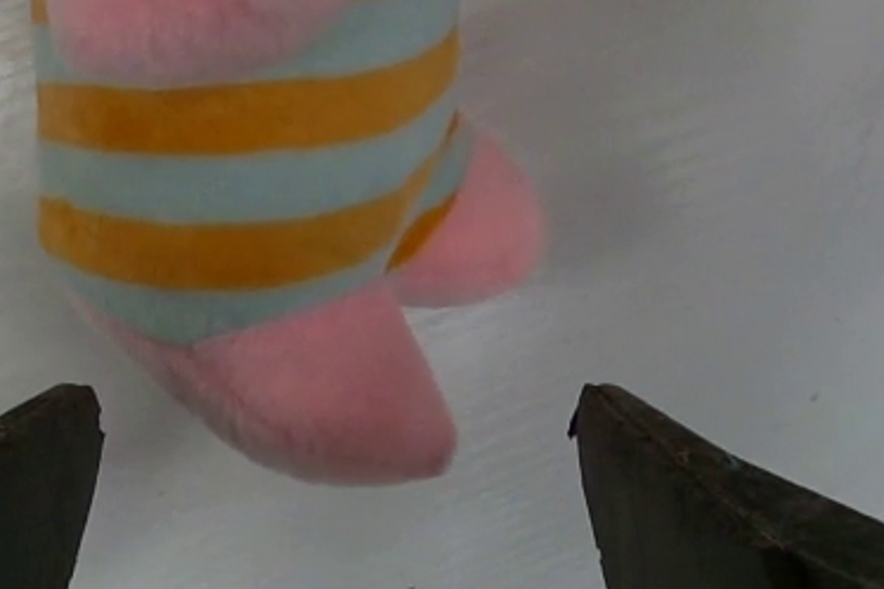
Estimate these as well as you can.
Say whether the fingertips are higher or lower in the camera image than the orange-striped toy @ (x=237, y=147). lower
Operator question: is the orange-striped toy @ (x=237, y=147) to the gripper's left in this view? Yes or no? yes
